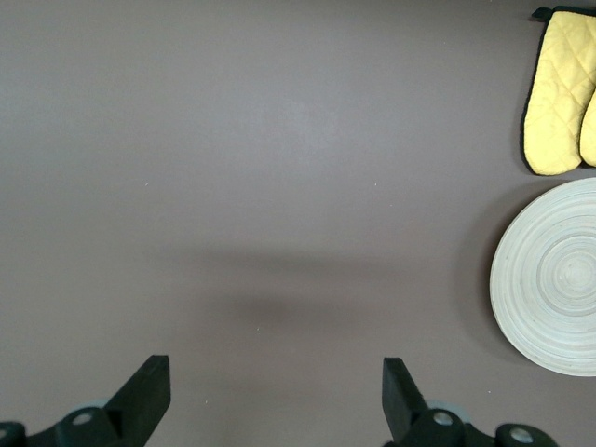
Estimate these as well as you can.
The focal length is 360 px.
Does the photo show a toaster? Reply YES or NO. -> NO
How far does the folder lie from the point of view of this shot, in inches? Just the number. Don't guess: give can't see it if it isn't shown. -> can't see it
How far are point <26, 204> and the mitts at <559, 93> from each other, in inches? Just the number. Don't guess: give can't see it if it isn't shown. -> 31.8
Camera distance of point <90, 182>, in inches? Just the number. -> 21.2
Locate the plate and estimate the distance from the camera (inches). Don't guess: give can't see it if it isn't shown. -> <549, 279>, 21.2 inches
